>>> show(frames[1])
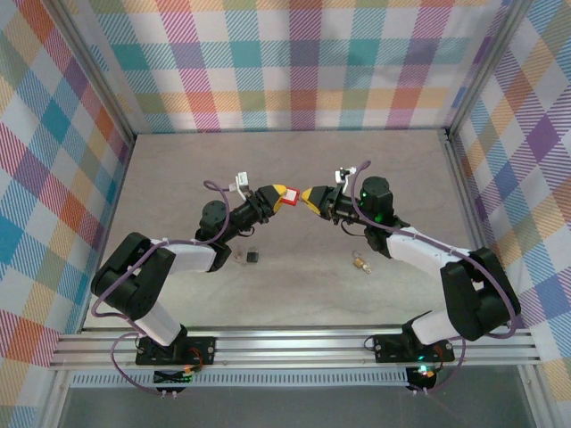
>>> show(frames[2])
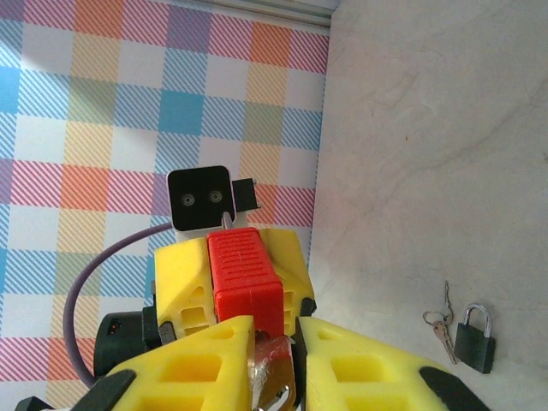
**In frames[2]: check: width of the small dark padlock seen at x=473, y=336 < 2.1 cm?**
No.

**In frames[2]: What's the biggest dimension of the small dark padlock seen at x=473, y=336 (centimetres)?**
~5.1 cm.

